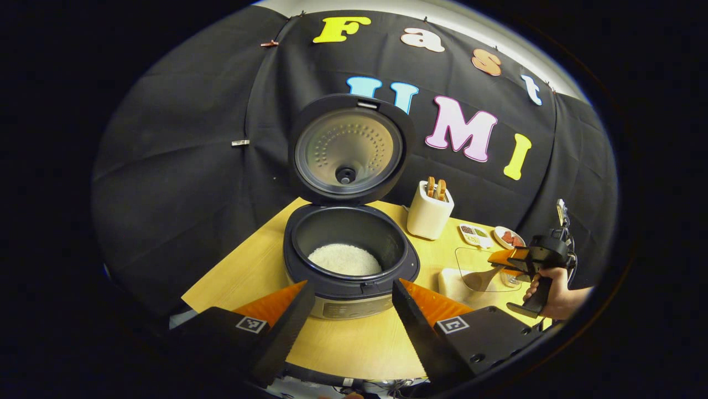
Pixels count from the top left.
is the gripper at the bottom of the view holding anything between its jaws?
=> no, nothing held
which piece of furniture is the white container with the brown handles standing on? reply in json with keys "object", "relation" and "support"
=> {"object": "white container", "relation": "on", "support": "wooden table"}
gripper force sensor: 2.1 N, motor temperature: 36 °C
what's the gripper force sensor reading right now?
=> the gripper force sensor reads 2.1 N.
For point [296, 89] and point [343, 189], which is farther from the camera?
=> point [296, 89]
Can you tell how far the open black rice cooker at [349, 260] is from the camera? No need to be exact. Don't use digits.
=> thirty-seven centimetres
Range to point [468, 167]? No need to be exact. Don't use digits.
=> seventy-two centimetres
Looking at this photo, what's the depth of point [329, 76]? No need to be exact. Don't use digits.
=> sixty-five centimetres
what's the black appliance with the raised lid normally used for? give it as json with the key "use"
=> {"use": "cooking rice"}
